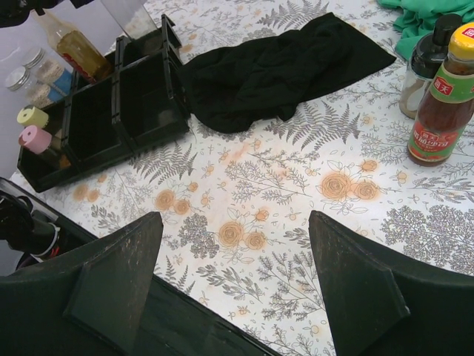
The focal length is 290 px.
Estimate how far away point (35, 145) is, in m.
0.557
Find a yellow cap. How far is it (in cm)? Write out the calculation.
Pixel: (461, 44)
Edges: (461, 26), (461, 58)
Size in the image = 58 - 26 = 32 px
Real size ~ 2.8 cm
Distance from the camera = focal length * real size / size in the image = 290 * 2.8 / 32 = 25.4 cm
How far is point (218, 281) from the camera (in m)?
0.420
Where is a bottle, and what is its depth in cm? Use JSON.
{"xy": [446, 107], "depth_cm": 29.4}
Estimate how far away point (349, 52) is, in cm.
50.0
